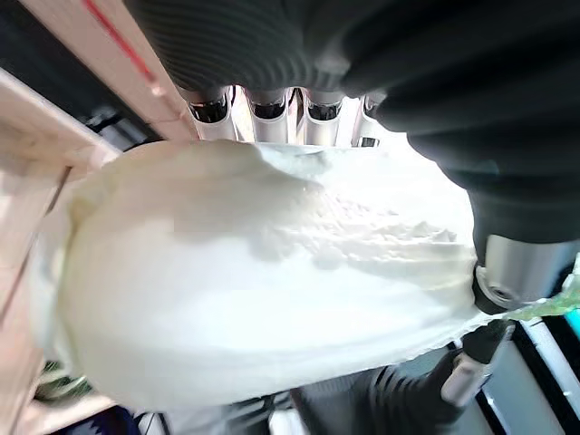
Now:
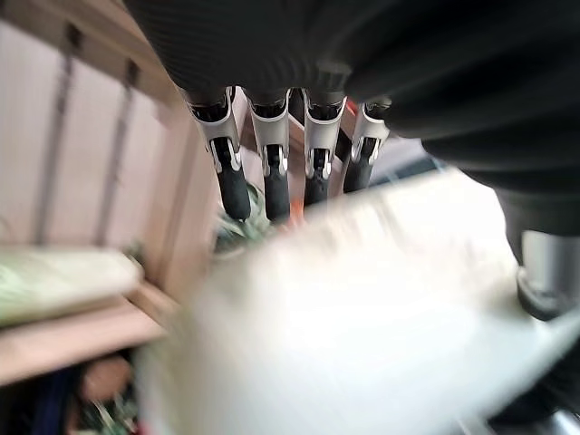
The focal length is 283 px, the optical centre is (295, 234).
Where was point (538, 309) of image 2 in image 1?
on the gripper
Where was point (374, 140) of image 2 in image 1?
on the gripper
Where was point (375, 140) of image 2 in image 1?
on the gripper
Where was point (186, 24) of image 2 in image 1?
on the gripper
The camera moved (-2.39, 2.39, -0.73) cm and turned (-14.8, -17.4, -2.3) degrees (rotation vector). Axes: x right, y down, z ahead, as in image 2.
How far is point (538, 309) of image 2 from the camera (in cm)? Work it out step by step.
Match in image 1: it moves with the camera, so can't triangulate
Depth by eye ≈ 9.8 cm
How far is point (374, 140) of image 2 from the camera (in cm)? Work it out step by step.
Match in image 1: it moves with the camera, so can't triangulate
Depth by eye ≈ 14.0 cm
